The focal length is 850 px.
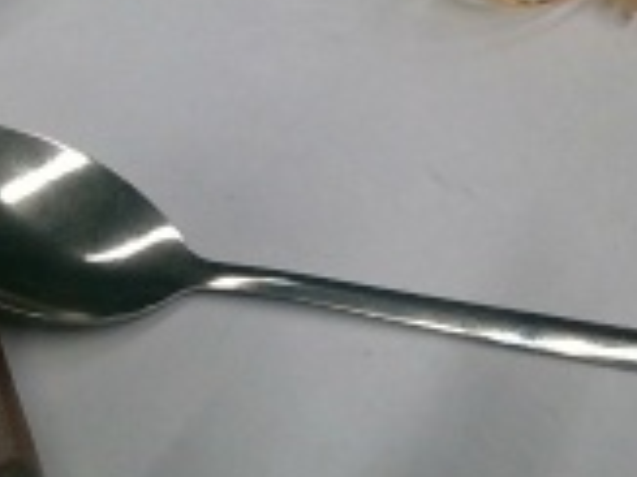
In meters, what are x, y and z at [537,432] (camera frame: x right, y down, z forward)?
(0.036, 0.032, 0.147)

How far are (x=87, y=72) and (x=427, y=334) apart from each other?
0.292ft

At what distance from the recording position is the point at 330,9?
197 millimetres

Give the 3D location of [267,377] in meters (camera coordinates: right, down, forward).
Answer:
(-0.009, 0.023, 0.146)

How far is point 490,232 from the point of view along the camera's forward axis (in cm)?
16.8

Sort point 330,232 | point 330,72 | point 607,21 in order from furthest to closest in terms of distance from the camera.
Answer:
point 607,21 → point 330,72 → point 330,232

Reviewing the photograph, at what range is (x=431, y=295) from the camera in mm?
159

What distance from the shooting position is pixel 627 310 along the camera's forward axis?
163mm

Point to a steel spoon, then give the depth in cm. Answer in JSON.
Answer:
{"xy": [56, 224], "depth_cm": 13.9}

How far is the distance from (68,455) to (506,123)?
4.38 inches

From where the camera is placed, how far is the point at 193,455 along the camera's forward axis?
137 millimetres

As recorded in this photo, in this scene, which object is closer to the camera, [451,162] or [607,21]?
[451,162]

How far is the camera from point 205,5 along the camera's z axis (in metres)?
0.192

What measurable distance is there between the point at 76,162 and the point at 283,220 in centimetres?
4.1

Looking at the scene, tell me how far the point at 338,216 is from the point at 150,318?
0.135 ft

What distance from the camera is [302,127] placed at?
0.580 ft

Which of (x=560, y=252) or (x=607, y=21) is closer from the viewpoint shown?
(x=560, y=252)

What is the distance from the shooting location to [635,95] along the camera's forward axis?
19.4 centimetres
